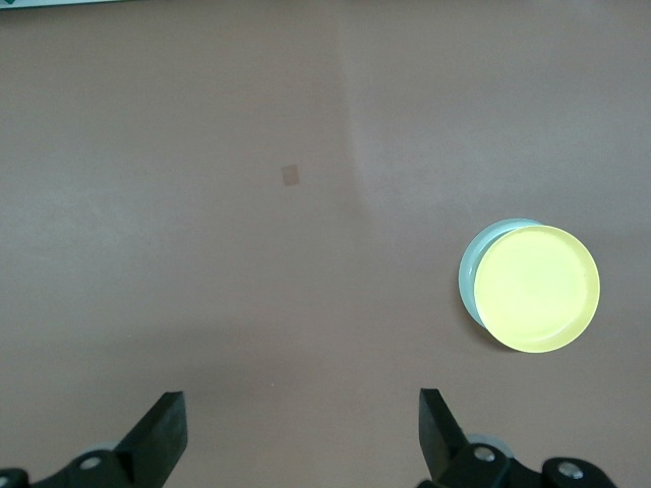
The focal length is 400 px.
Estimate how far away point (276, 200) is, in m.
0.59
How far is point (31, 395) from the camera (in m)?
0.60
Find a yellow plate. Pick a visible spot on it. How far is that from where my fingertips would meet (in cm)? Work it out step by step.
Where the fingertips would meet: pixel (303, 397), depth ≈ 16.4 cm
Yellow plate: pixel (536, 282), depth ≈ 56.1 cm
Forward = object depth - fingertip depth = 56.1 - 16.4 = 39.7 cm
Right of the fingertips ≈ 30.8 cm
Down from the fingertips ≈ -1.4 cm
Distance = √(forward² + right² + down²) = √(39.7² + 30.8² + (-1.4)²) = 50.3 cm
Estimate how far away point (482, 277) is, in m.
0.56
